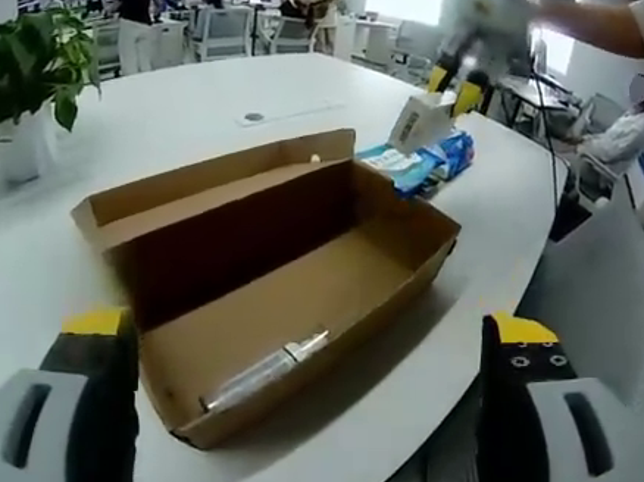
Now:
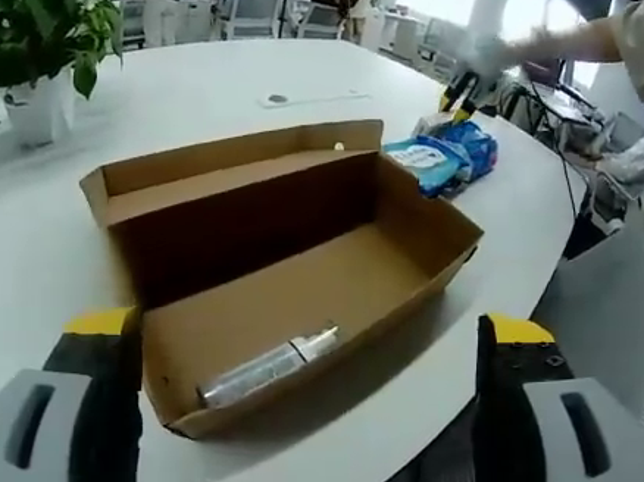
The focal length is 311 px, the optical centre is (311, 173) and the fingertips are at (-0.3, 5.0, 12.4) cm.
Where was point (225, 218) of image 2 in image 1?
[212, 235]
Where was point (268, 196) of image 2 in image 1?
[250, 211]
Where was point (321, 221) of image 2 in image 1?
[303, 230]
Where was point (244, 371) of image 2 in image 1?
[244, 378]
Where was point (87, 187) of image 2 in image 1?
[77, 217]
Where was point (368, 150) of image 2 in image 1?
[342, 159]
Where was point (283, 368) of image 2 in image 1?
[278, 371]
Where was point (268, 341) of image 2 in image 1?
[263, 348]
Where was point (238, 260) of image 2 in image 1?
[228, 275]
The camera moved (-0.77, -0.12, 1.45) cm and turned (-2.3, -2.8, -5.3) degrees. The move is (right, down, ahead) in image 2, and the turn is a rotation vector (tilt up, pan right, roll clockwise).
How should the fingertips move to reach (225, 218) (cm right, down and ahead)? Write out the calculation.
In image 1: (212, 235)
Lens distortion: small
Corrected for the turn = (212, 235) rotated by (2.3, 2.8, 5.3) degrees = (224, 213)
Disparity in y = 213 - 218 = -5 px, too small to triangulate
Estimated depth: about 26.3 cm
Right of the camera: about -7.5 cm
Down from the camera: about 3.9 cm
Offset = (right, down, depth) - fingertips = (-7.5, 3.9, 26.3) - (-0.3, 5.0, 12.4) = (-7.2, -1.1, 13.9) cm
Would the fingertips close on that exact spot? no
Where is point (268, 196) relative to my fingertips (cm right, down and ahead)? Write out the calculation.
In image 1: (250, 211)
Lens distortion: small
Corrected for the turn = (250, 211) rotated by (2.3, 2.8, 5.3) degrees = (263, 193)
Disparity in x = 263 - 268 = -5 px, too small to triangulate
Estimated depth: about 28.2 cm
Right of the camera = (x - centre x) * depth / focal length = (268 - 311) * 28.2 / 311 = -3.9 cm
Down from the camera = (y - centre y) * depth / focal length = (196 - 173) * 28.2 / 311 = 2.1 cm
Offset = (right, down, depth) - fingertips = (-3.9, 2.1, 28.2) - (-0.3, 5.0, 12.4) = (-3.6, -2.9, 15.8) cm
Would the fingertips close on that exact spot? no
